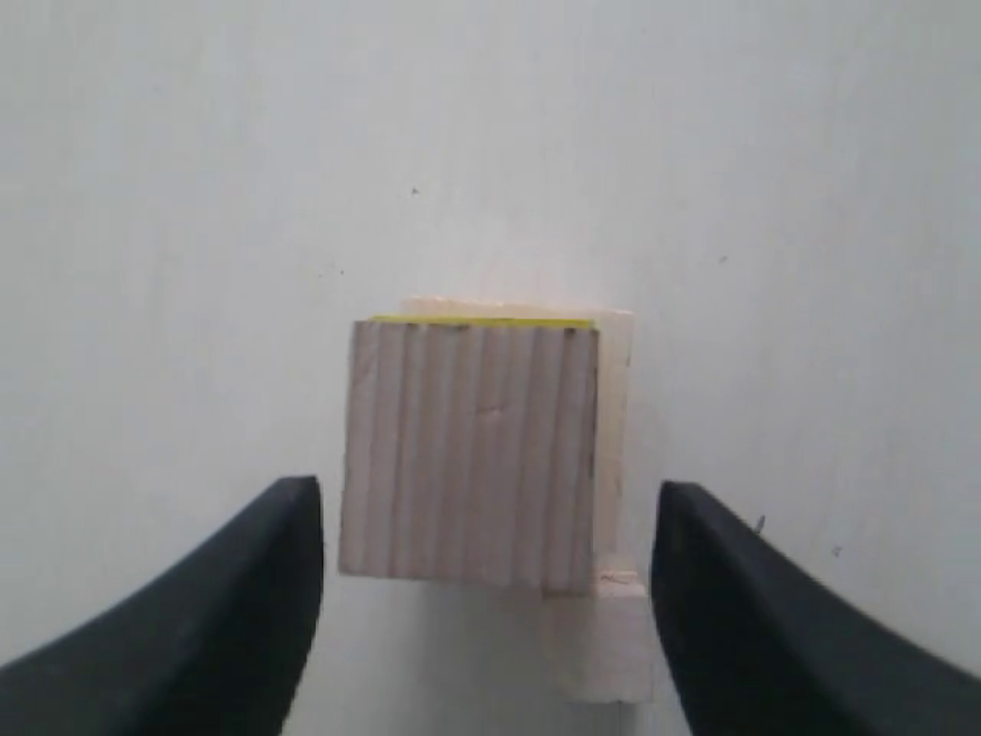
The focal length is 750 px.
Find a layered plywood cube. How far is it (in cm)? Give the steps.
Position in the image: (468, 483)
Opposite edges: (465, 581), (475, 322)
Apparent size = √((475 - 465)² + (581 - 322)²) = 259 px
True size ≈ 4.9 cm
Depth = focal length · true size / apparent size = 750 · 4.9 / 259 = 14.2 cm
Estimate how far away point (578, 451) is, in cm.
14.2
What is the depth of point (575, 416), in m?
0.14
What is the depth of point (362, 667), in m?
0.33
